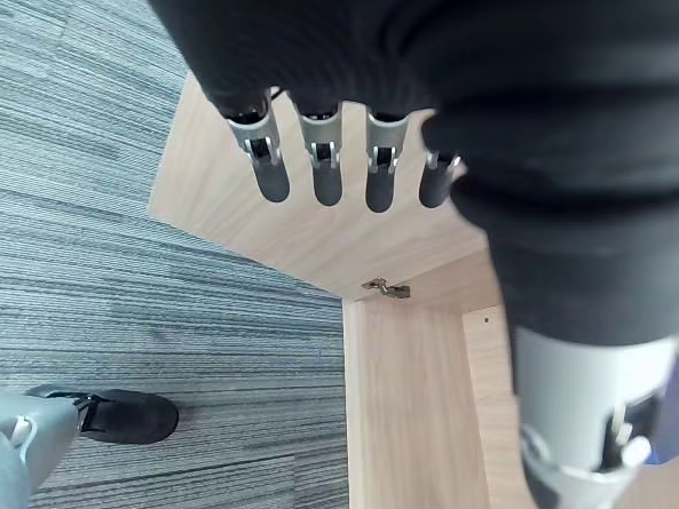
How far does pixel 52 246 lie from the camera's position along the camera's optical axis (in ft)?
1.644

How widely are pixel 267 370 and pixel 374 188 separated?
48.8cm

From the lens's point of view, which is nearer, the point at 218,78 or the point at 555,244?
the point at 555,244

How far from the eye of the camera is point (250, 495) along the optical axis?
52.3cm

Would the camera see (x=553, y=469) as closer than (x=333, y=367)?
Yes

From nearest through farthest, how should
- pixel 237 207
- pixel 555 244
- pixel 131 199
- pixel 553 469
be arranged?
1. pixel 555 244
2. pixel 553 469
3. pixel 237 207
4. pixel 131 199

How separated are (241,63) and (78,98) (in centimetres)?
70.2

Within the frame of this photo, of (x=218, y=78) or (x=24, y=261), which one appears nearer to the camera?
(x=218, y=78)

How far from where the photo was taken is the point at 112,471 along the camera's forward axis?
44.6 cm

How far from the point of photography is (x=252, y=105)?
0.339 feet

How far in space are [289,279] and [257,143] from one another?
1.805 ft

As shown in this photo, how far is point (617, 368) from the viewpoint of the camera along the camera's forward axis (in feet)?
0.209

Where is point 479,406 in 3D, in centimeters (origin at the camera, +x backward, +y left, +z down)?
(-71.1, -28.4, 31.0)

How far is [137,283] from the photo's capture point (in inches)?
21.16

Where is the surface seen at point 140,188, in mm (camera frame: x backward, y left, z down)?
(-600, 328, -108)

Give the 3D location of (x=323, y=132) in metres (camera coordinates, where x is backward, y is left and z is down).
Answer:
(-0.150, 0.007, -0.050)

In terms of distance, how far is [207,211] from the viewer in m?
0.474

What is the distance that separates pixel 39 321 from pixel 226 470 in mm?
327

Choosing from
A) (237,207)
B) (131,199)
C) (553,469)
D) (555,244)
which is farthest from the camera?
(131,199)

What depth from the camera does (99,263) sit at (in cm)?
52.1

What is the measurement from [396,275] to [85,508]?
510mm

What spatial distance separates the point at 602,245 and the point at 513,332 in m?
0.027

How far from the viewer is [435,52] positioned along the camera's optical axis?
2.12 inches
